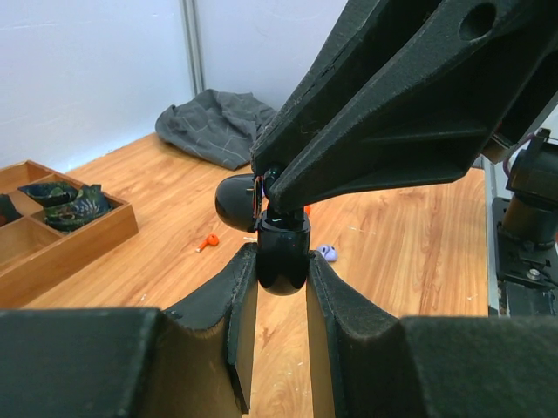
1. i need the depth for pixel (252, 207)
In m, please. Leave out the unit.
0.124
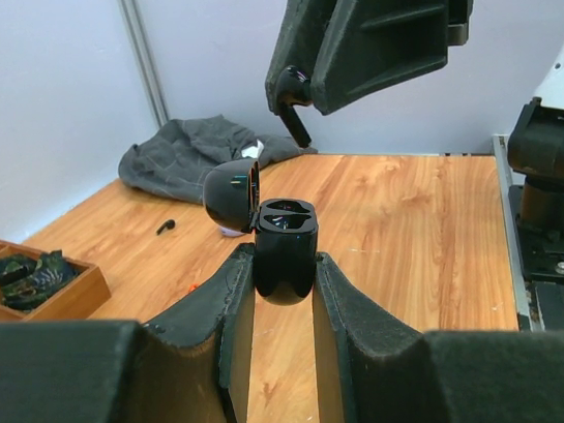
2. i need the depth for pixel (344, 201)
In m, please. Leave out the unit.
0.620
